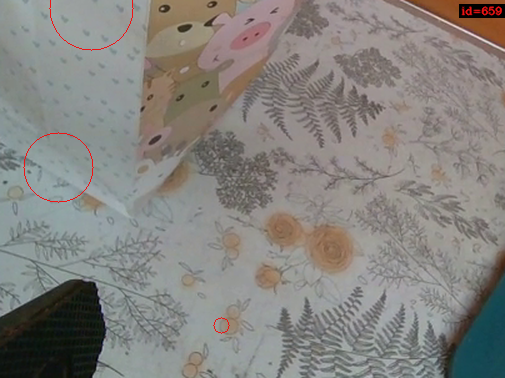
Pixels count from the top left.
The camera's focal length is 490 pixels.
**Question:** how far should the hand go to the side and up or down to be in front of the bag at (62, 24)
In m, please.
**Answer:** 0.120 meters left, then 0.020 meters up

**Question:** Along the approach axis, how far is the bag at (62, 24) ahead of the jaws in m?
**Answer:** about 0.144 meters

